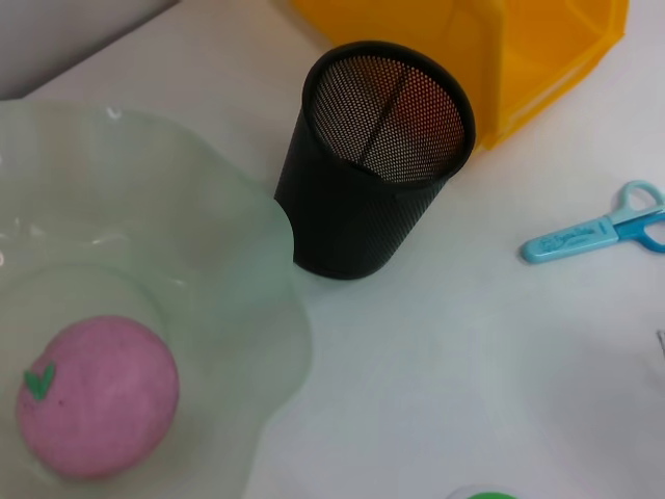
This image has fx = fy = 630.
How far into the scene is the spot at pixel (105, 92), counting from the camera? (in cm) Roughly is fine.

39 centimetres

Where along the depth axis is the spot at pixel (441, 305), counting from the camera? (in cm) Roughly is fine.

37 centimetres

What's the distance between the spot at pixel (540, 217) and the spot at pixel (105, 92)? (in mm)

287 millimetres

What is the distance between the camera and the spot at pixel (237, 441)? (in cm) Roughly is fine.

28 centimetres

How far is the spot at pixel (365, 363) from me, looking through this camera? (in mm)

348 millimetres

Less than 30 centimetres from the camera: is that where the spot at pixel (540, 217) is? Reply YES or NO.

NO

